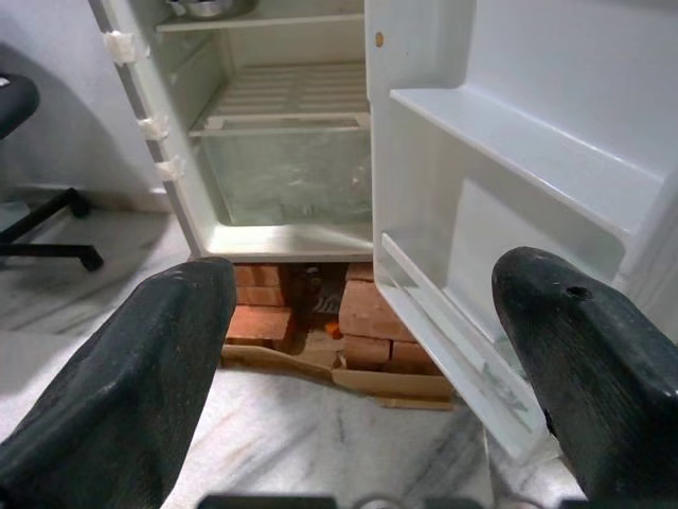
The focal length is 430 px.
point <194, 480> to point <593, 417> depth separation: 733 mm.
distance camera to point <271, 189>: 890 mm.
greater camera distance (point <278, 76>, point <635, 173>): Point <278, 76>.
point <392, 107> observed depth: 516 mm.
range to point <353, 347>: 864 mm.
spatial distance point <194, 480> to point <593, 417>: 890 mm.
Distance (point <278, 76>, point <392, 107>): 450 mm.
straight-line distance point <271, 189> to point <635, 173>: 667 mm.
